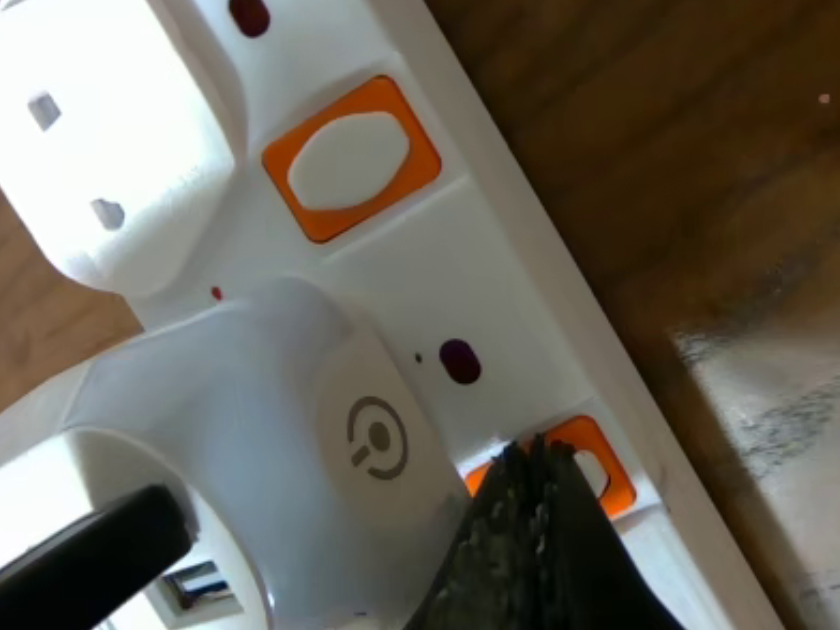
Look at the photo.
the orange switch near [352, 159] width across (millimeters): 15
greater camera distance (the orange switch near [352, 159], the white adapter near [247, 408]): orange switch
the orange switch near [352, 159] span (millimeters): 22
